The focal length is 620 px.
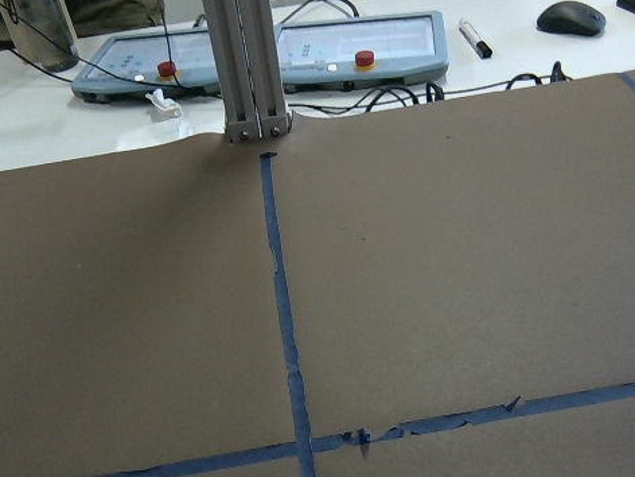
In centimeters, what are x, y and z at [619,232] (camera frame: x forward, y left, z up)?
(49.5, -23.9, 0.5)

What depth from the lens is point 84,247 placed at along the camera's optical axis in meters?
0.553

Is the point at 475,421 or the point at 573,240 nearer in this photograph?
the point at 475,421

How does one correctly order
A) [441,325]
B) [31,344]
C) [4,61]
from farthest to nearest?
[4,61] → [31,344] → [441,325]

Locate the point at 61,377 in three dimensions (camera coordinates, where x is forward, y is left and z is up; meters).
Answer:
(0.437, 0.182, -0.099)

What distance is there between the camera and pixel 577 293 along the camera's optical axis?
1.474 ft

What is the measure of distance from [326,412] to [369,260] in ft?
0.483

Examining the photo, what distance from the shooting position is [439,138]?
63.3 centimetres

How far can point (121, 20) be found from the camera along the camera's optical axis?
142.9 centimetres

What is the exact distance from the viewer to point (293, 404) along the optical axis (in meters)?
0.398

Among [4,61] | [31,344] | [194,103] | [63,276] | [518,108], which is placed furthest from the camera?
[4,61]

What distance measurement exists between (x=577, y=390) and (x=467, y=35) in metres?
0.807

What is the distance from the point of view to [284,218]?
1.817 feet

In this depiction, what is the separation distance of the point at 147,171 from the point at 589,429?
472mm

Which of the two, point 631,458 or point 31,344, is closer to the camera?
point 631,458

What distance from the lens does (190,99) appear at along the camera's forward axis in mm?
991

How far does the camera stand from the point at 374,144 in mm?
635

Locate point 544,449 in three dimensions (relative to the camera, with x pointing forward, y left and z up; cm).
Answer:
(35.6, -13.1, -12.2)

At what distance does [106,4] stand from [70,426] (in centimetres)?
125.2

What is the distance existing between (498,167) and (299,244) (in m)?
0.205

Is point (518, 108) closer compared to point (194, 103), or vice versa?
point (518, 108)

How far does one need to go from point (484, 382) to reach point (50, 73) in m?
1.025

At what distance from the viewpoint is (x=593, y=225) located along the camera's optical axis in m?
0.504
